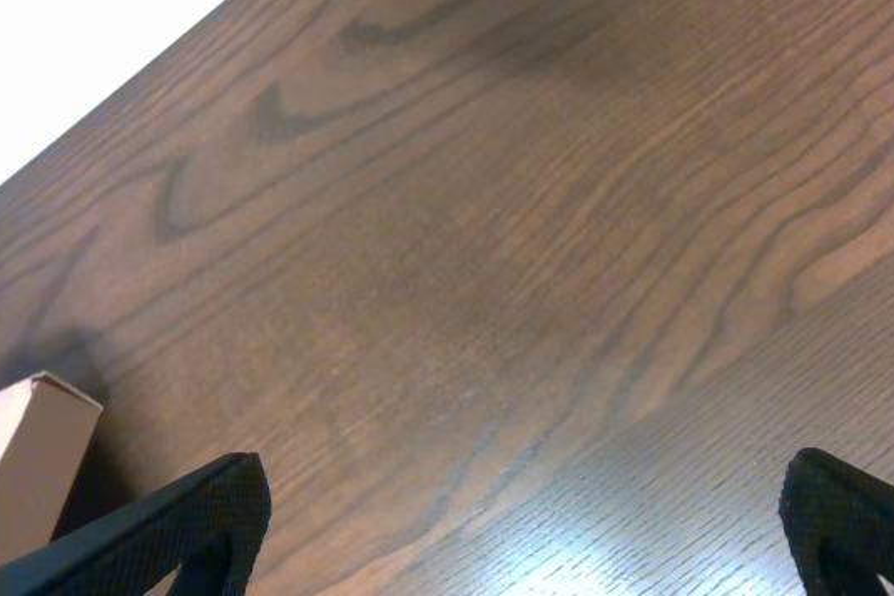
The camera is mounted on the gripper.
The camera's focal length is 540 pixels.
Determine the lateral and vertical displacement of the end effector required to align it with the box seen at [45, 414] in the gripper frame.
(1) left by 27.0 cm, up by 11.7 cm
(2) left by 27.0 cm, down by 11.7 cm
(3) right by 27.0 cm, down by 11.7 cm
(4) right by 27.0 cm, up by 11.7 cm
(2)
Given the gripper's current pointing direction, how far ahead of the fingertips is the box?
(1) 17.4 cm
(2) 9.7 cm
(1)
